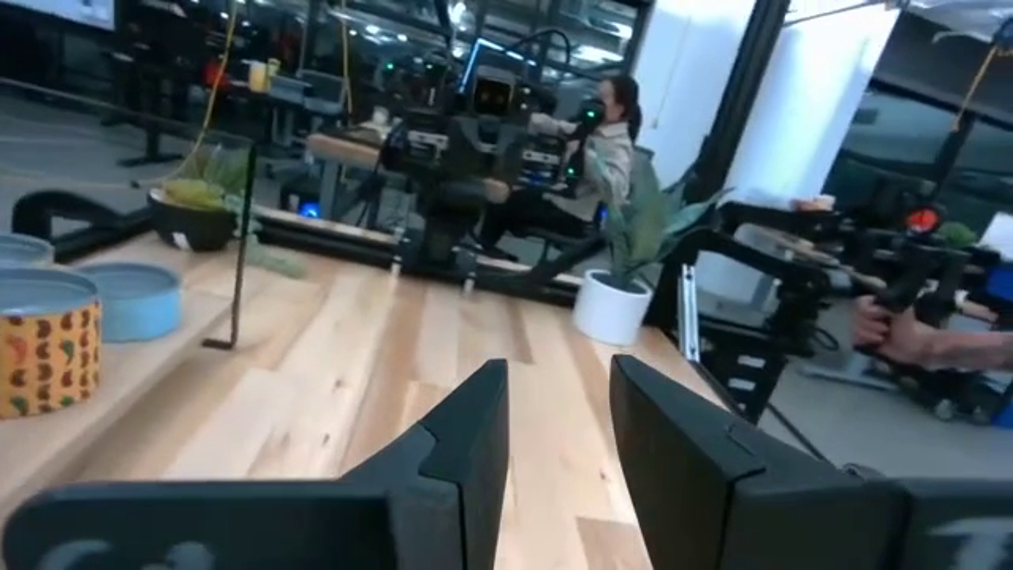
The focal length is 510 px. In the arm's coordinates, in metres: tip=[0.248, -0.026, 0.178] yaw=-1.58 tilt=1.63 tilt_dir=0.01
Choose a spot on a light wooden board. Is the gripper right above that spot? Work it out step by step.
Light wooden board: pixel (364, 341)
Spot straight below the gripper: below the picture
Offset right in the picture ≈ -0.120 m
Offset up in the picture ≈ 0.391 m
Picture right, in the arm's axes = (cos(yaw), sin(yaw)) = (cos(-1.58), sin(-1.58)) = (-0.009, -1.000)
Picture up, in the arm's axes = (-sin(yaw), cos(yaw)) = (1.000, -0.009)
Move = offset right · picture right + offset up · picture up = -0.120 · (-0.009, -1.000) + 0.391 · (1.000, -0.009) = (0.392, 0.116) m
Goal = tip + move = (0.248, -0.026) + (0.392, 0.116) = (0.640, 0.090) m
Distance to move = √(0.392² + 0.116²) = 0.409 m
Lined up (within 0.02 m)? 0.409 ≥ 0.02, so no
